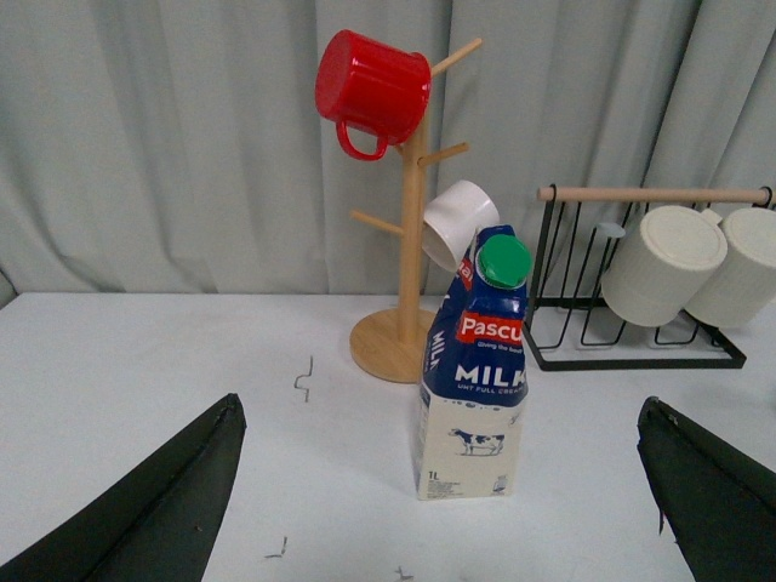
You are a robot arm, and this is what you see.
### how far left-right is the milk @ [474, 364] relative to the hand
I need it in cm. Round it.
Right: 4 cm.

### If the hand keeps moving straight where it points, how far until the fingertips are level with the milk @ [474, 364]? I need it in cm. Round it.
Around 16 cm.

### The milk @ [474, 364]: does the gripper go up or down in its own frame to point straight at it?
Down.

